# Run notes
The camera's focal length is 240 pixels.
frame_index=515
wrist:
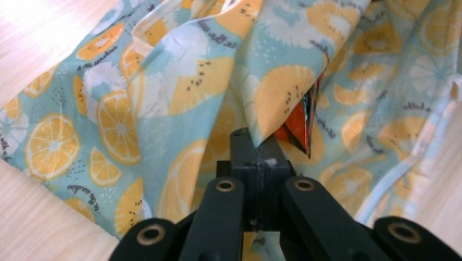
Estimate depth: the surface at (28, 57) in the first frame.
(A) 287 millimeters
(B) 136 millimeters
A
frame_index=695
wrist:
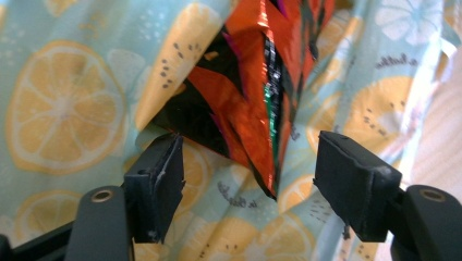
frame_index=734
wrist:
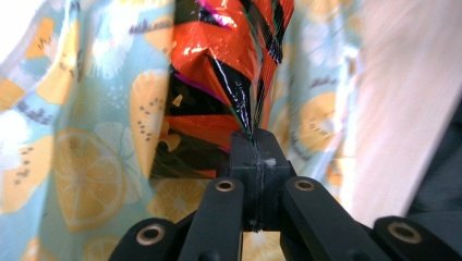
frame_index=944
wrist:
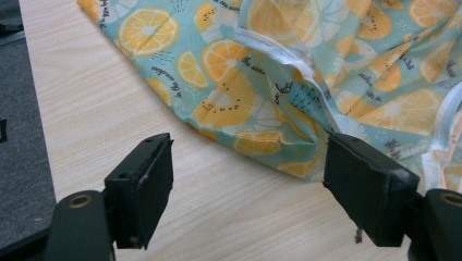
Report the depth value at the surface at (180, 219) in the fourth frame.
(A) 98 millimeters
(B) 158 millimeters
B
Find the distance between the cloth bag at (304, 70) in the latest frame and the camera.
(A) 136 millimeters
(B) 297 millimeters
A
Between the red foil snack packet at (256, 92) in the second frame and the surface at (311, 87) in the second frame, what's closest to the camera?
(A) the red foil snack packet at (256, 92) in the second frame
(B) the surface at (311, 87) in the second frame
A
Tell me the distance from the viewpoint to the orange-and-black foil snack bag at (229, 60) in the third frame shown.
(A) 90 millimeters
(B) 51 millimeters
A
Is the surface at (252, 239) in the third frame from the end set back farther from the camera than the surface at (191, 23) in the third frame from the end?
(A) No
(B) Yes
B
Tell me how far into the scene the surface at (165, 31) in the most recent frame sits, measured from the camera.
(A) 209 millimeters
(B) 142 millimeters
A
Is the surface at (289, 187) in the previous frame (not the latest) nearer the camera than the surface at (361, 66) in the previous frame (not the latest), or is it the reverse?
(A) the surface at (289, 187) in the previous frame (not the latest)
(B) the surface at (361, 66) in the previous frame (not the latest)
A
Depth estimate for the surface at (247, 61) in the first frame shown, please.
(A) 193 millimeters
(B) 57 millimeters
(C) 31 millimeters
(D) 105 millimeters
D
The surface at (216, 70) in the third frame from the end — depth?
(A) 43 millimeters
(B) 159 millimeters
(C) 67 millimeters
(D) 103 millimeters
D
